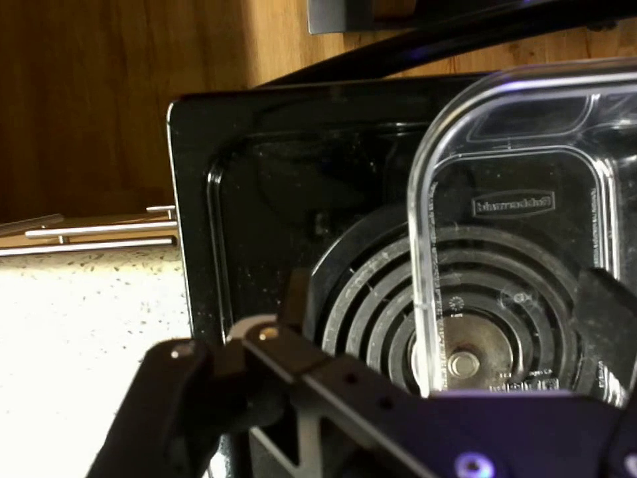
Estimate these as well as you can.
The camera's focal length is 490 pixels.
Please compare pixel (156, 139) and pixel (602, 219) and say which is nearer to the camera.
Pretty sure it's pixel (602, 219).
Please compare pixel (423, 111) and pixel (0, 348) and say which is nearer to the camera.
Pretty sure it's pixel (423, 111).
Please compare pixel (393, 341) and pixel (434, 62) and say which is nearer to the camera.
Pretty sure it's pixel (393, 341).
